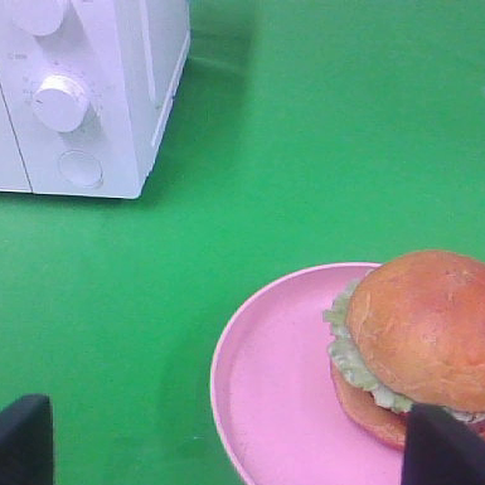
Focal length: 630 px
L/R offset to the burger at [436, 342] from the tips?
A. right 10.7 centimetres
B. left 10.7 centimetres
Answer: A.
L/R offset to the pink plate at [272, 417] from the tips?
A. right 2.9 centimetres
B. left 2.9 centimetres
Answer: A.
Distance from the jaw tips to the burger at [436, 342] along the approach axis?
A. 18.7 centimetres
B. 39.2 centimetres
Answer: A.
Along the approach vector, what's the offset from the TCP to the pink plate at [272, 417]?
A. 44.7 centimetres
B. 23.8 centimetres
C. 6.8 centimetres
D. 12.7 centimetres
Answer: B.
